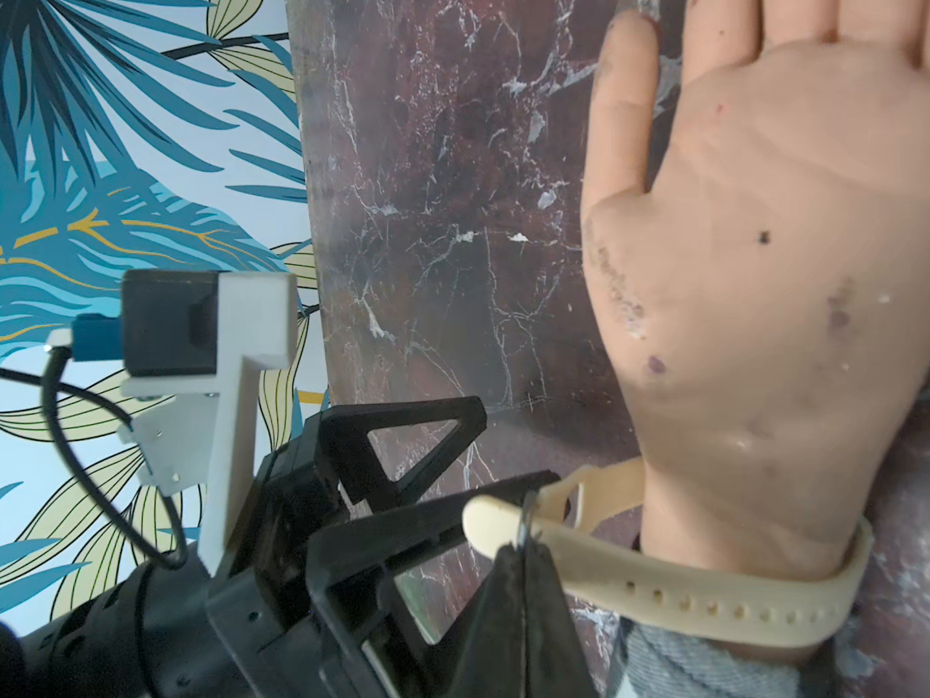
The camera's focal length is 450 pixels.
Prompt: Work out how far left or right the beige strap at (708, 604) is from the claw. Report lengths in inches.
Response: 1.6 inches to the right

